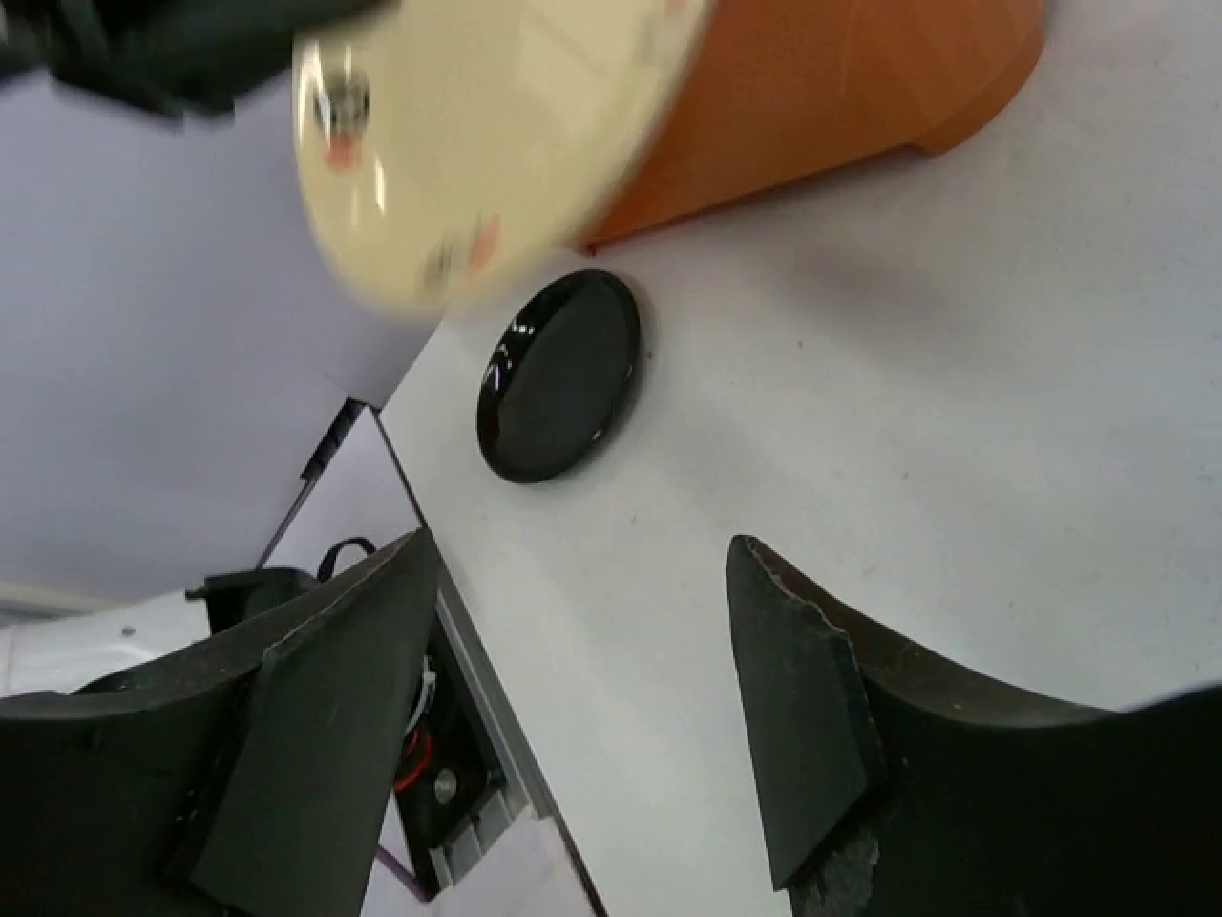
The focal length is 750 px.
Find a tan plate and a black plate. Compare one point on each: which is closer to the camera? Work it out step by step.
Tan plate: pixel (472, 128), depth ≈ 18.1 cm
Black plate: pixel (562, 367), depth ≈ 50.7 cm
Depths: 18.1 < 50.7
Closer to the camera: tan plate
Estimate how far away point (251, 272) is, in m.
0.61
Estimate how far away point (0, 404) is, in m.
0.57
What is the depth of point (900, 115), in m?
0.34
